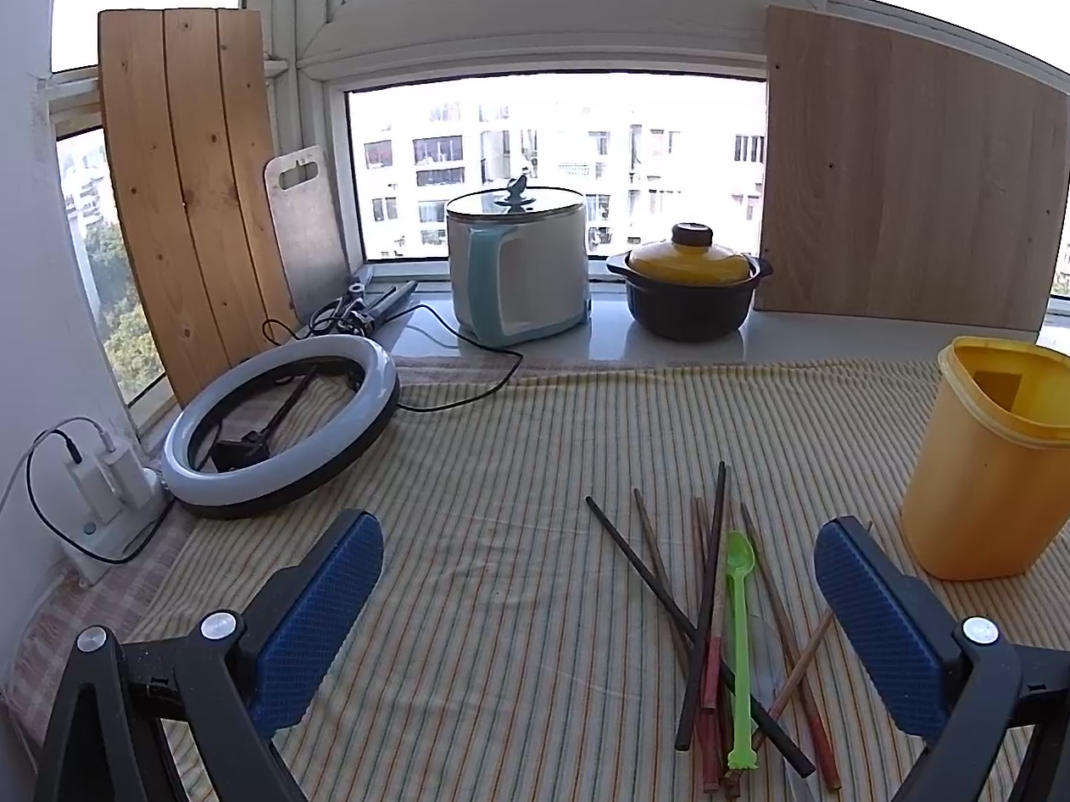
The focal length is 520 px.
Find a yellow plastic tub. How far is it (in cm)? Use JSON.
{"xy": [1022, 431], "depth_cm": 20.9}
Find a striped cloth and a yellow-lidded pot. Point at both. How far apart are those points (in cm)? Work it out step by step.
Striped cloth: pixel (490, 722), depth ≈ 22.3 cm
Yellow-lidded pot: pixel (688, 259), depth ≈ 57.5 cm
Offset in the image plane ≈ 34.6 cm
Depth offset = 57.5 − 22.3 = 35.2 cm
Straight-line distance = √(offset in the image plane² + depth offset²) = √(34.6² + 35.2²) = 49.4 cm
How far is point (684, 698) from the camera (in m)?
0.217
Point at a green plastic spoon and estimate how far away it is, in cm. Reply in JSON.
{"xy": [740, 561], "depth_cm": 31.3}
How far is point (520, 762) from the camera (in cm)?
20.4
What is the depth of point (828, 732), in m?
0.208
